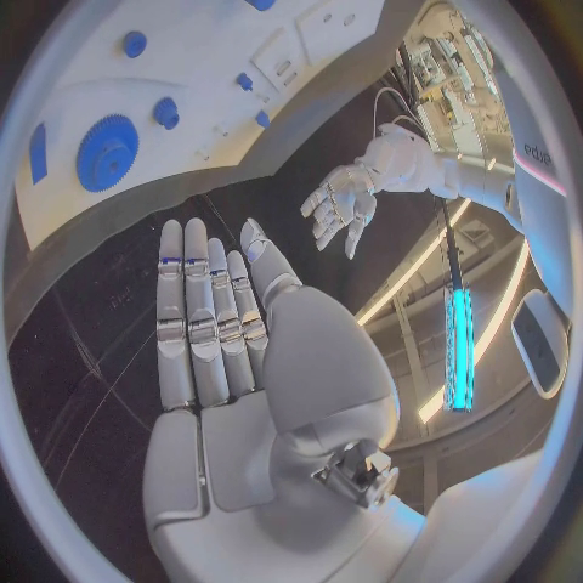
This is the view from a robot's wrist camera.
nearest to cam (point x=398, y=361|point x=385, y=318):
Point x=398, y=361
point x=430, y=305 or point x=413, y=352 farther away:
Point x=430, y=305
distance camera to point x=392, y=330:
2.63 meters
point x=400, y=432 depth (from camera):
1.72 meters
dist point x=413, y=352 to point x=430, y=305:
1.00 meters
point x=429, y=310 depth (from camera):
2.31 meters
